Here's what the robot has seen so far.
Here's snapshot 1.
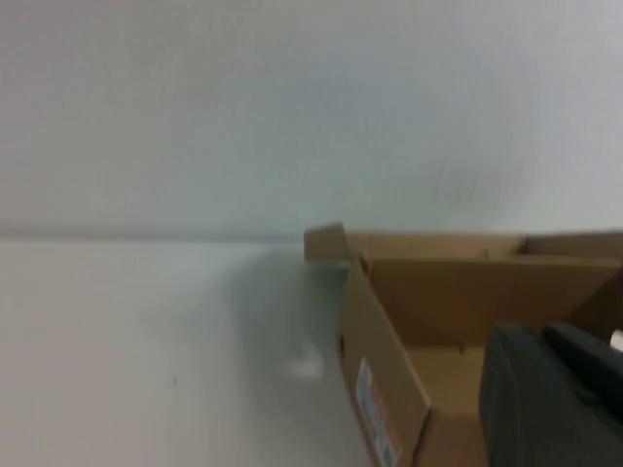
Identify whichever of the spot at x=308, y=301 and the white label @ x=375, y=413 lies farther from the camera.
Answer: The spot at x=308, y=301
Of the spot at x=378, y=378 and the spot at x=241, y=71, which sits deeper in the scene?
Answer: The spot at x=241, y=71
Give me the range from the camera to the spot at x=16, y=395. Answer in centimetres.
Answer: 53.3 cm
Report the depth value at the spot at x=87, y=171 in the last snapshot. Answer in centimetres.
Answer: 72.5 cm
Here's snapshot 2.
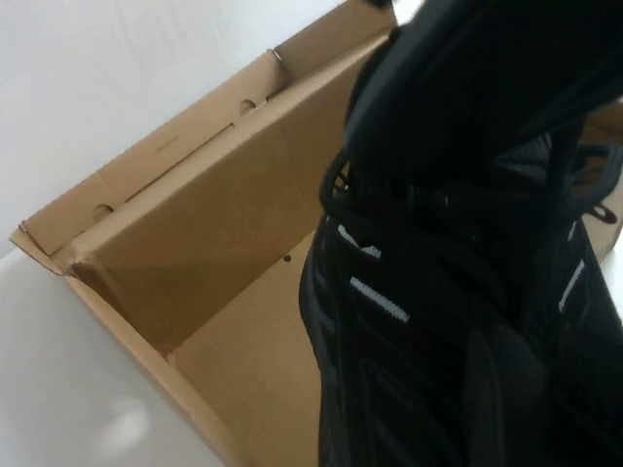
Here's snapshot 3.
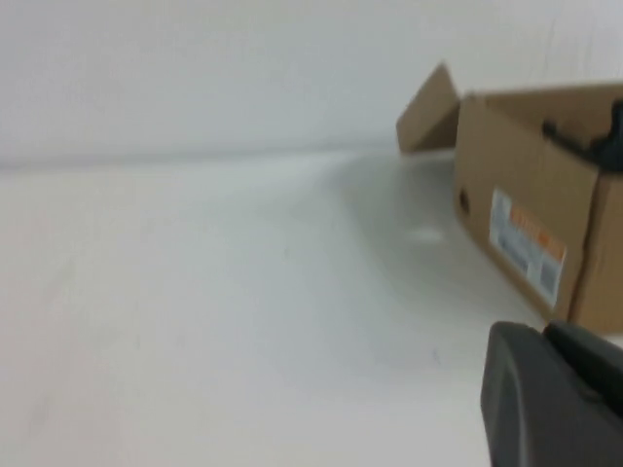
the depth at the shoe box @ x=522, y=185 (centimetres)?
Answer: 42.0 cm
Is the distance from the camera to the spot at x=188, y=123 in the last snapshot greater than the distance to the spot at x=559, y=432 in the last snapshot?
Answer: Yes
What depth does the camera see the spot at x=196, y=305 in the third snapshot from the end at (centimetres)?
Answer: 67.9 cm
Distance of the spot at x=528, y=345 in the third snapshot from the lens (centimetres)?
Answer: 10.0 cm
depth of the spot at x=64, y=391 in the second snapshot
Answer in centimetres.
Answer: 48.4 cm
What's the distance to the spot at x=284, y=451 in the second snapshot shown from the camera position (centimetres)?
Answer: 38.6 cm
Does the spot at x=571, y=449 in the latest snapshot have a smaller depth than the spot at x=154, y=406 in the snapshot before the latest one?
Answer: Yes
